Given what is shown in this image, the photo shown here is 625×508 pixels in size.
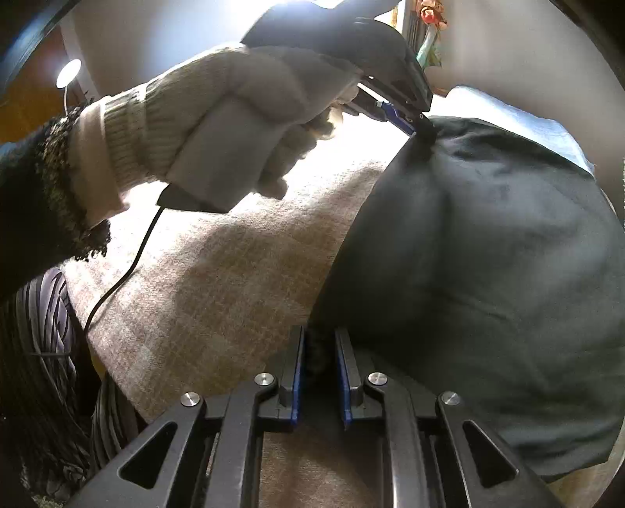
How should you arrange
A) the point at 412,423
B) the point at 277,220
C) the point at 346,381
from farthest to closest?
the point at 277,220 → the point at 346,381 → the point at 412,423

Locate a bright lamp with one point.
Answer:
[68, 72]

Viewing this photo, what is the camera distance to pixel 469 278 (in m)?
0.118

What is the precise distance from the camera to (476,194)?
0.136 meters

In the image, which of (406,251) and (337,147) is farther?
(337,147)

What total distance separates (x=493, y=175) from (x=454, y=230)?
8.0 centimetres

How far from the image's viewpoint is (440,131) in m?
0.176

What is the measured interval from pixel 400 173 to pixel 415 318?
0.337 feet

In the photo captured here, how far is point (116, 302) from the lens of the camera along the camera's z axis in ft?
0.528

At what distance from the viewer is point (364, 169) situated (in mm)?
195

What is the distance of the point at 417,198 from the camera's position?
0.142m

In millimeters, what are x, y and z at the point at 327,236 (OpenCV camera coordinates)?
(10, -23, 167)

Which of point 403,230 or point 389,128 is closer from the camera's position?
point 403,230

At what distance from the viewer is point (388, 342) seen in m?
0.110

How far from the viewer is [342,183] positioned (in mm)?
189

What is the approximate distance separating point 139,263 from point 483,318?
0.868 feet

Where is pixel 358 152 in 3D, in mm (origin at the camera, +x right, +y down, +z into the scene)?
(42, -111, 207)

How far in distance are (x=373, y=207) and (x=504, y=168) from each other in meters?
0.137
